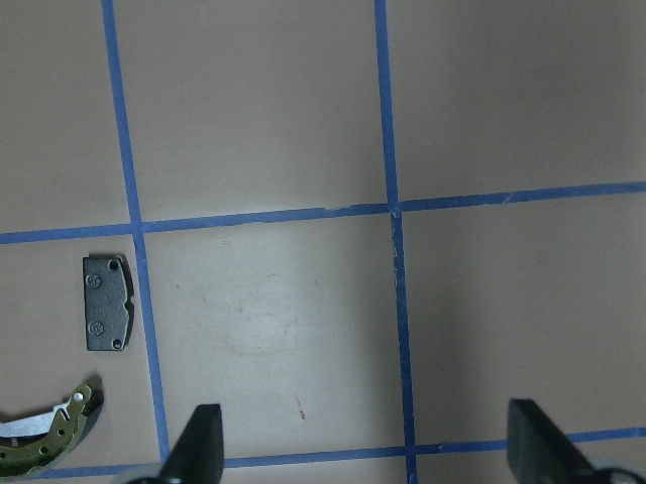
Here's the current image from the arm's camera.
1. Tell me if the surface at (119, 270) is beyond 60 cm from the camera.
no
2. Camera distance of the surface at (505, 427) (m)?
approx. 0.453 m
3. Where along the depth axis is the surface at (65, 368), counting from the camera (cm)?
approx. 45.2 cm
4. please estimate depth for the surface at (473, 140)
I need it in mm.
approx. 422 mm
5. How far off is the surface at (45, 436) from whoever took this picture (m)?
approx. 0.450 m
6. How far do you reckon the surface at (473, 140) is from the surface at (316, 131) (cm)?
approx. 14.2 cm
